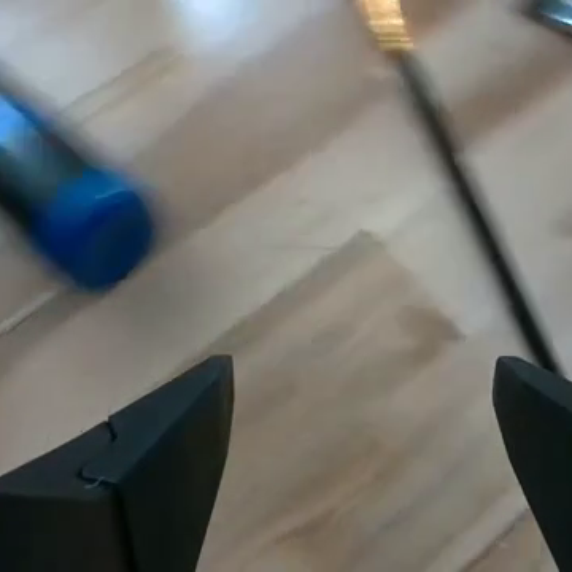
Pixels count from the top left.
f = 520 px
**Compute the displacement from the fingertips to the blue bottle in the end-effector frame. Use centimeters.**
8.8 to the left, 3.9 up, 4.4 forward

